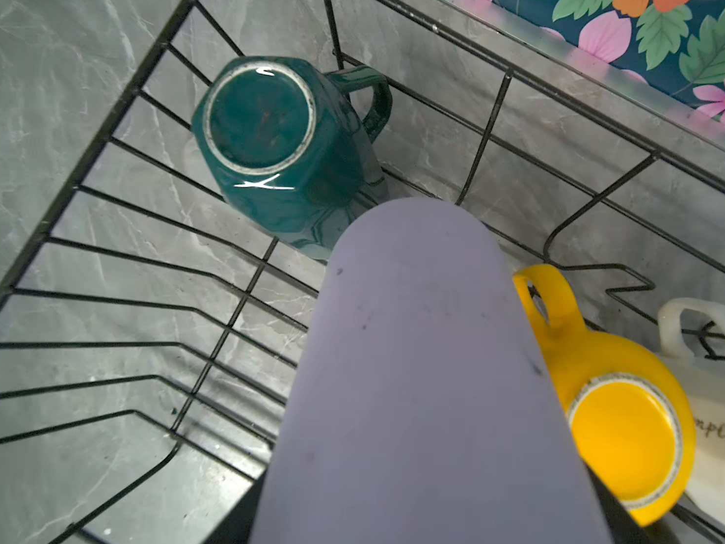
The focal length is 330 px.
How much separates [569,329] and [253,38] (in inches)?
13.03

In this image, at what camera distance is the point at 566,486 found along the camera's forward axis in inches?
2.06

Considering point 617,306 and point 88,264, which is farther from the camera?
point 88,264

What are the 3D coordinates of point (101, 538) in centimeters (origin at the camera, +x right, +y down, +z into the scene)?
(-18.6, 18.3, 28.7)

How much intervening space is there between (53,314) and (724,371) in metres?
0.462

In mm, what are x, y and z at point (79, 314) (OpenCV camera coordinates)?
(-215, 31, 305)

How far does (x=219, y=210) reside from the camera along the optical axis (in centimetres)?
29.6

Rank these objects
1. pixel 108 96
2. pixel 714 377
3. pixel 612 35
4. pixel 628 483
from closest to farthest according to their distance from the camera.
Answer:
pixel 628 483, pixel 714 377, pixel 612 35, pixel 108 96

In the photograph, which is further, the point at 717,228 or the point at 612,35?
the point at 612,35

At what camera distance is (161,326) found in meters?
0.294

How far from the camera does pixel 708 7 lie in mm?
194

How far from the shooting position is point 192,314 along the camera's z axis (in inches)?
11.46

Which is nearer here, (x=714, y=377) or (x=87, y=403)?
(x=714, y=377)

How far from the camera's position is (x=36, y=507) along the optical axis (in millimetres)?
297

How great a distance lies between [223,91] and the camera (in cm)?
14.8

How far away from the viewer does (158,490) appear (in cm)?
28.4

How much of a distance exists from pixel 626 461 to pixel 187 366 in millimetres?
294

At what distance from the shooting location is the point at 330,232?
0.185 metres

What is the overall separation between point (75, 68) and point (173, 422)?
0.942 ft

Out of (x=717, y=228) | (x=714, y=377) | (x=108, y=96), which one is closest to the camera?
(x=714, y=377)

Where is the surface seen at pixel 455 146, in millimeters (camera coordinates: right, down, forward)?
(80, -100, 270)

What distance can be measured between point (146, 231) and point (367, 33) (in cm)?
24.2

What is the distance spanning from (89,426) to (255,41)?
317mm
